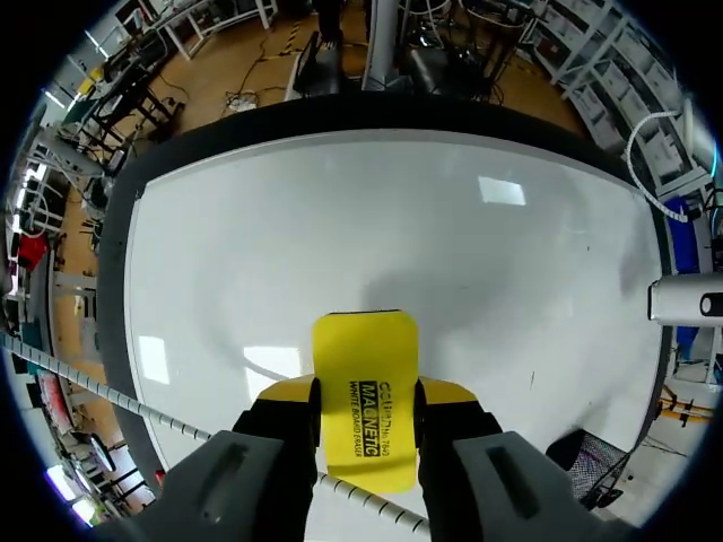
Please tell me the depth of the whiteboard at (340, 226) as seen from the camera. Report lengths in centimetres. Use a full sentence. The range from the camera to the whiteboard at (340, 226) is 18.4 centimetres.
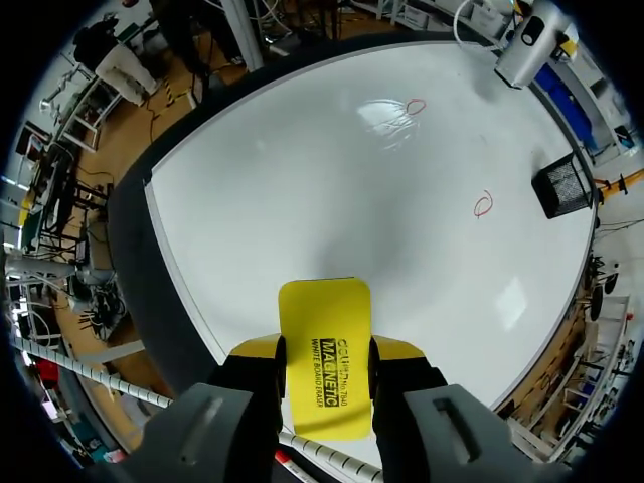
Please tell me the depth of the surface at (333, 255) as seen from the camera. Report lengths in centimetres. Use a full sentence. The range from the camera to the surface at (333, 255) is 20.4 centimetres.
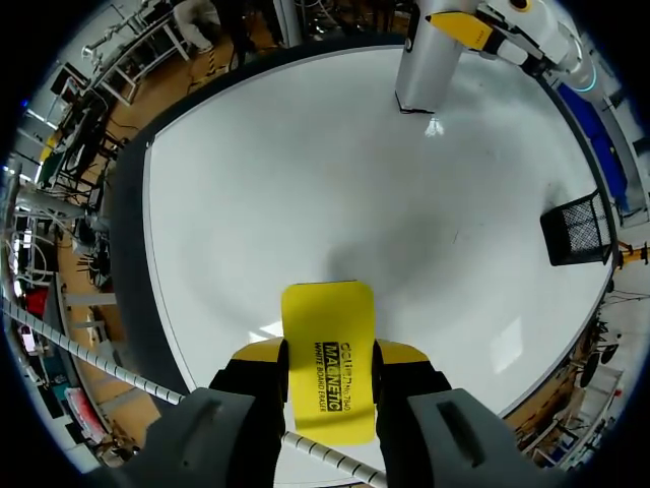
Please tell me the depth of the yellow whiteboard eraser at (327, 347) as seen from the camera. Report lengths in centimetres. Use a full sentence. The range from the camera to the yellow whiteboard eraser at (327, 347) is 9.7 centimetres.
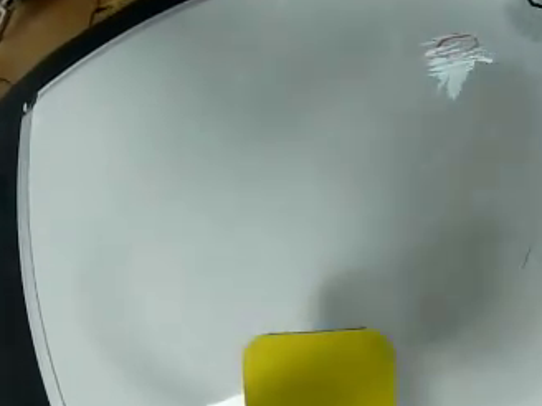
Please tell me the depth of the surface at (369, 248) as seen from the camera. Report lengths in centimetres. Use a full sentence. The range from the camera to the surface at (369, 248) is 18.5 centimetres.
